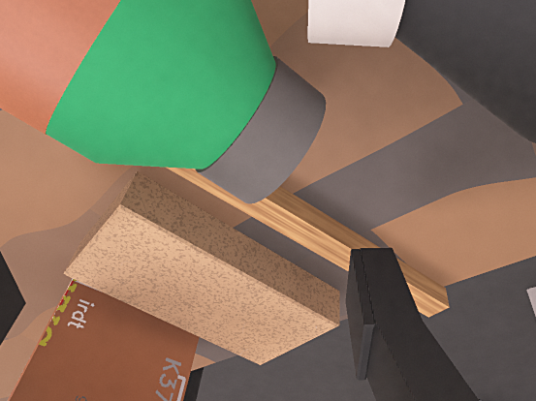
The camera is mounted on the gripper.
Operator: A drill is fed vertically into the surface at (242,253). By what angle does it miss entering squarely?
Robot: Approximately 90°
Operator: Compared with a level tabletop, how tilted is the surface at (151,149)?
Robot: Approximately 31°
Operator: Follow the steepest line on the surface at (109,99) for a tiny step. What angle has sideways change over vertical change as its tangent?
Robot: Approximately 80°
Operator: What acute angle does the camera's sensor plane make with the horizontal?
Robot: Approximately 45°
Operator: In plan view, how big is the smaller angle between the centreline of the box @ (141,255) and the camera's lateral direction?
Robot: Approximately 38°
